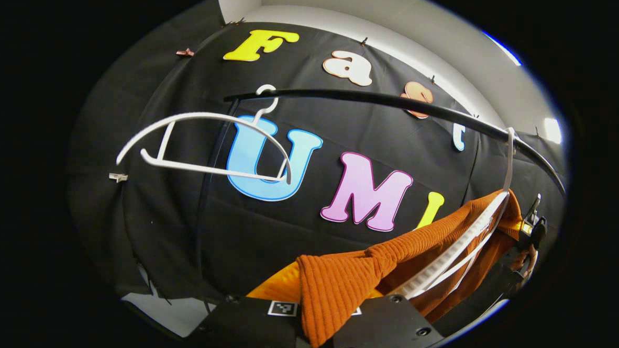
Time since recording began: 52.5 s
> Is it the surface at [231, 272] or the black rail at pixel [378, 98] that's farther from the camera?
the surface at [231, 272]
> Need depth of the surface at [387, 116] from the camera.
61.8 centimetres
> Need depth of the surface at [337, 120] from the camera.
58.9 centimetres
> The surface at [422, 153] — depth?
63.3 centimetres
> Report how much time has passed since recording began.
52.5 s
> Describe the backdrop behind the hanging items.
Black cloth with colourful letters
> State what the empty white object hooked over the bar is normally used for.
Hanging clothes
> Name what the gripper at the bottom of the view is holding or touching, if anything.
An orange ribbed garment
